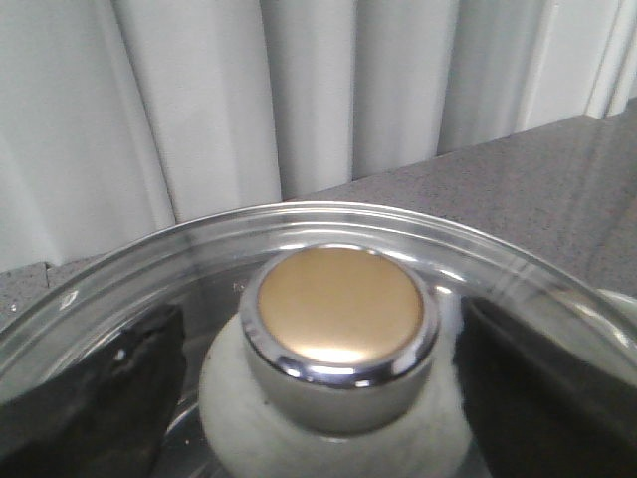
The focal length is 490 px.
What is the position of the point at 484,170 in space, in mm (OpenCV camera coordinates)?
(180, -53, 538)

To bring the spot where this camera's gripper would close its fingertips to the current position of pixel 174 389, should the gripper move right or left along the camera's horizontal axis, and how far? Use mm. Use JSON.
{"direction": "left", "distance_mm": 32}

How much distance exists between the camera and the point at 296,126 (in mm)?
468

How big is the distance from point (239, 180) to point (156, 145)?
8.0cm

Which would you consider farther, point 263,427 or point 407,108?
point 407,108

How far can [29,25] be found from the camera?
313 mm

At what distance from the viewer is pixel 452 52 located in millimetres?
530

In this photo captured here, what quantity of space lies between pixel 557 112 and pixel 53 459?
0.669 metres

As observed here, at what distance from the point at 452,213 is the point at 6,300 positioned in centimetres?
37.9

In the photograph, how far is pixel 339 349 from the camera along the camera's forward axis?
94 millimetres

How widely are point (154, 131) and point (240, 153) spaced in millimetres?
75

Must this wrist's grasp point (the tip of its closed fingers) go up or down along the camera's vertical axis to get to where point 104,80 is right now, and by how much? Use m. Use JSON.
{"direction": "up", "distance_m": 0.133}

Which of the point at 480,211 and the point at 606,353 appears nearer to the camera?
the point at 606,353

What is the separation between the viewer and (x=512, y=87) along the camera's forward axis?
58.3cm

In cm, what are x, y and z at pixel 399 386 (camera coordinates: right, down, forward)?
(1.5, 3.2, 9.3)

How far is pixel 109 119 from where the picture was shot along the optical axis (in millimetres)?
371

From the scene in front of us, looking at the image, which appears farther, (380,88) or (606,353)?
(380,88)

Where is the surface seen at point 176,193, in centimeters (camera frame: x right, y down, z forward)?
(-12.6, -2.3, 43.5)

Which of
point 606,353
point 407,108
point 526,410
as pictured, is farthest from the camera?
point 407,108

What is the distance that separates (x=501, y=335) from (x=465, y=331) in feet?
0.056

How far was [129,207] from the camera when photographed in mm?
418

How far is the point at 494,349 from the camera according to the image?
96 millimetres

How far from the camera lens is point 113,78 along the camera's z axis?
359 millimetres

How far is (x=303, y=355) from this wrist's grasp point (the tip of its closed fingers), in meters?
0.025

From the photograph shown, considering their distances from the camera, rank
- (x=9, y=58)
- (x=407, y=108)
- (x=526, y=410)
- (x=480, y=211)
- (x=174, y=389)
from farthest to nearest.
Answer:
(x=407, y=108), (x=480, y=211), (x=9, y=58), (x=174, y=389), (x=526, y=410)

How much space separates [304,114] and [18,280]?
27.6cm

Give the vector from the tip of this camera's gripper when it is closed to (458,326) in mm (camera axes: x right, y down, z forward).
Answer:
(57, 10, 82)
